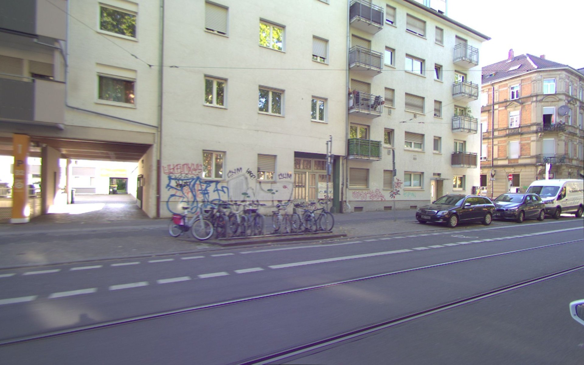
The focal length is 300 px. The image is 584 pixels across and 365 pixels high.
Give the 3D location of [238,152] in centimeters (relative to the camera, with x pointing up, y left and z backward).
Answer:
(153, 282, -1497)

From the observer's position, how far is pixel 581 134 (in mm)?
37831

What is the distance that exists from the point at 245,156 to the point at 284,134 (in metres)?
2.56

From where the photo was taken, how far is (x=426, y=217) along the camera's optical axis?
13989 millimetres

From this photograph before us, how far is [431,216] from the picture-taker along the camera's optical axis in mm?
13838

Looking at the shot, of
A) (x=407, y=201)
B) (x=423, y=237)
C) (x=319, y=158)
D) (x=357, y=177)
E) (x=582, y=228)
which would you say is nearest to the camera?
(x=423, y=237)

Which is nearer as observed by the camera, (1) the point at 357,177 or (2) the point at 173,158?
(2) the point at 173,158

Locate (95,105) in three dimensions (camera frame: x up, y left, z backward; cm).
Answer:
(309, 801, -1207)

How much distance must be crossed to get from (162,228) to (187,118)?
18.7ft

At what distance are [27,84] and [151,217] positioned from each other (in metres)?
5.94

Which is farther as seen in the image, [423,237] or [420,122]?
[420,122]

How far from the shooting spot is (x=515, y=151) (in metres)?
36.7

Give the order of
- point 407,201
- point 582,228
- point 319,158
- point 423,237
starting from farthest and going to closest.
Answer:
1. point 407,201
2. point 319,158
3. point 582,228
4. point 423,237

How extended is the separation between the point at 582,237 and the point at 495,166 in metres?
33.4

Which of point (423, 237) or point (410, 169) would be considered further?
point (410, 169)

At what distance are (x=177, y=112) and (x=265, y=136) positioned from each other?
4417mm

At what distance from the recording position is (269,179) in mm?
15921

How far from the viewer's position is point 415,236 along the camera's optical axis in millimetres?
10089

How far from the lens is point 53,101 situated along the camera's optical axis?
10.3 metres

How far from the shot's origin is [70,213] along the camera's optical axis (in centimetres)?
1309

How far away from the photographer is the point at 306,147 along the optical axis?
1703 cm

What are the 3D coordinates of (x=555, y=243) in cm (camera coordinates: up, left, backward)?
(-164, -754, -865)

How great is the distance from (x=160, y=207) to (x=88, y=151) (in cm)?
947
